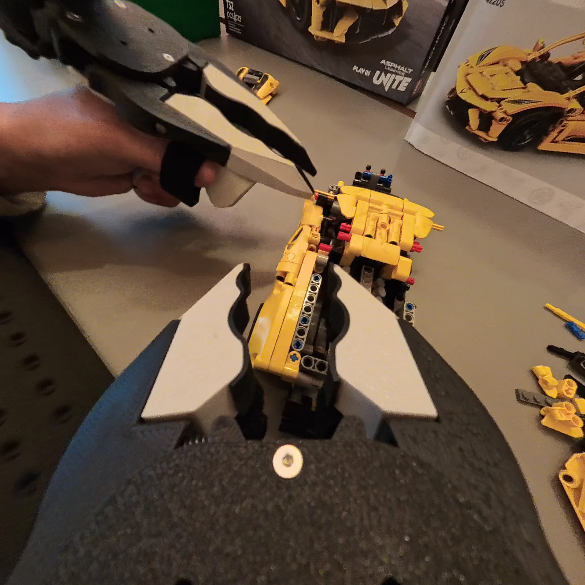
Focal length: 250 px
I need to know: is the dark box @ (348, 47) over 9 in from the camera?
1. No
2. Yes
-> 2.
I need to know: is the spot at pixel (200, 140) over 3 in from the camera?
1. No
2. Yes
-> 2.
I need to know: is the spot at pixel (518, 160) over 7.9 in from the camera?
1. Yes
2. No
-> 1.
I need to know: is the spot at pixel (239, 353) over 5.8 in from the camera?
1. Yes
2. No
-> 2.
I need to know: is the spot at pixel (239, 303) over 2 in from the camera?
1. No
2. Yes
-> 2.
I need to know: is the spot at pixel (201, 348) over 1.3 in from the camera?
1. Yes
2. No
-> 1.
